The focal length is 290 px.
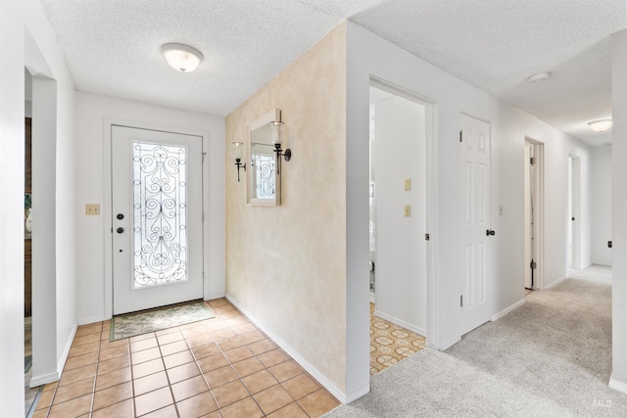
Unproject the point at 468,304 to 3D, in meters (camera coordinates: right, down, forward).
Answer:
(1.46, 0.90, 2.73)

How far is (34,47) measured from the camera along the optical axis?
1.58 m

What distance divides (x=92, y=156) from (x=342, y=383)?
324 centimetres

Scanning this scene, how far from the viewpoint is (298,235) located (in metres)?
2.28

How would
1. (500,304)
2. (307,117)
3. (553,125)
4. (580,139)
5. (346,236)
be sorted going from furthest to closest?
(580,139)
(553,125)
(500,304)
(307,117)
(346,236)

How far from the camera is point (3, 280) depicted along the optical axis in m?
1.13

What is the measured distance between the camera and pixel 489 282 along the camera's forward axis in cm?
296

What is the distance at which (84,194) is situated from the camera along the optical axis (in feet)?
9.87

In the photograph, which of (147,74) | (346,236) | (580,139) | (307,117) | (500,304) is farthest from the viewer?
(580,139)

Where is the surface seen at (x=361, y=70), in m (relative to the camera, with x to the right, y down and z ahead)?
(0.31, -0.89, 1.87)

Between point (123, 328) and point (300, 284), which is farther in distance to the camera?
point (123, 328)

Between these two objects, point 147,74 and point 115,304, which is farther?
point 115,304

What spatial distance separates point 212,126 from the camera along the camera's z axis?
12.2ft

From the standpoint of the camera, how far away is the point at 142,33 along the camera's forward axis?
196 centimetres

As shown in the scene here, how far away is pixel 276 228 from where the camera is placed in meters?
2.59

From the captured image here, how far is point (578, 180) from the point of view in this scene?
5.30m

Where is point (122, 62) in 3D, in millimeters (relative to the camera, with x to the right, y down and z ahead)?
(-1545, -1191, 2355)

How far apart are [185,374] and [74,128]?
8.48 feet

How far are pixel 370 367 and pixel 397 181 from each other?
172cm

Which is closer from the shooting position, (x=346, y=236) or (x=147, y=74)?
(x=346, y=236)

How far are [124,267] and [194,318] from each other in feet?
3.21

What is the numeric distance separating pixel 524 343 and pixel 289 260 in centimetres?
219

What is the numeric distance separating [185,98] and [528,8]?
3.02 metres
